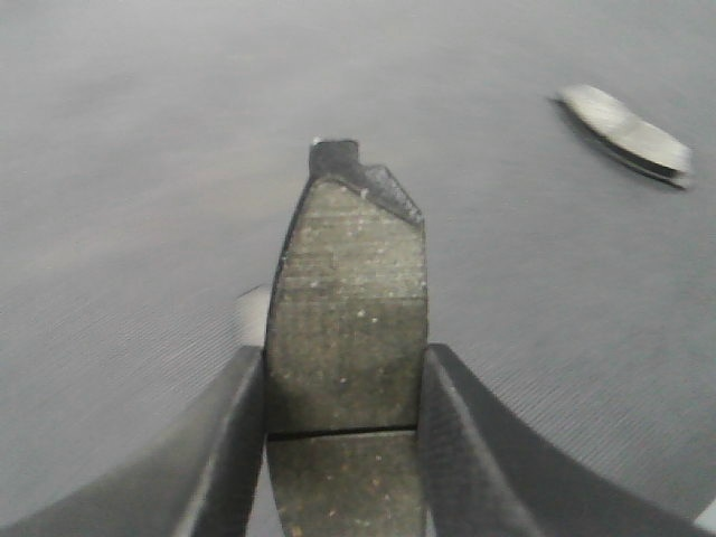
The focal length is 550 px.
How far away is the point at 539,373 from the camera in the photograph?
0.315 m

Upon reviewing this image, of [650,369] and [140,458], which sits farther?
[650,369]

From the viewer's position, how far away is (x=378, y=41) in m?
0.493

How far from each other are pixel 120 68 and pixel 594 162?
0.413 metres

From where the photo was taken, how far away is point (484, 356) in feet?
1.060

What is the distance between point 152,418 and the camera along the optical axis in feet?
1.059

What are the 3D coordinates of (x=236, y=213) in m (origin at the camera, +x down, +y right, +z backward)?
(-0.022, -0.078, -0.400)

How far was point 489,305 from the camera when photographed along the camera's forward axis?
0.340 metres

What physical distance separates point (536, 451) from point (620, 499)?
1.3cm

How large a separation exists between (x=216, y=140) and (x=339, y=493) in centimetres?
37.0

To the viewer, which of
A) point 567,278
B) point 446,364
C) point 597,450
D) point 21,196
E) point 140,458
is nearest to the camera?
point 140,458

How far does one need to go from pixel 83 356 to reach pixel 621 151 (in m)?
0.381

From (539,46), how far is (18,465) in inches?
18.93

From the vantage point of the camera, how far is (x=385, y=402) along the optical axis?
0.115 metres

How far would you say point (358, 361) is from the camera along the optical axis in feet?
0.377

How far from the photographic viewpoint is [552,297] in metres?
0.340

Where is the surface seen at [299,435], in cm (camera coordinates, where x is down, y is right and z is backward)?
(4.0, -0.9, -11.5)

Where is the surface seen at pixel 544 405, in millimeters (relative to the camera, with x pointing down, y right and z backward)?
(89, 110, -306)

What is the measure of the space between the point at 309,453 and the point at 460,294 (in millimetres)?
244

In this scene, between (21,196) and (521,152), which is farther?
(21,196)

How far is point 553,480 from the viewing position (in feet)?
0.231

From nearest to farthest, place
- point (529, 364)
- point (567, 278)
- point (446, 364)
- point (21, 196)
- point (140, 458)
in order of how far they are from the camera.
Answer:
point (140, 458) < point (446, 364) < point (529, 364) < point (567, 278) < point (21, 196)

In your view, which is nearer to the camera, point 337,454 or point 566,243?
point 337,454
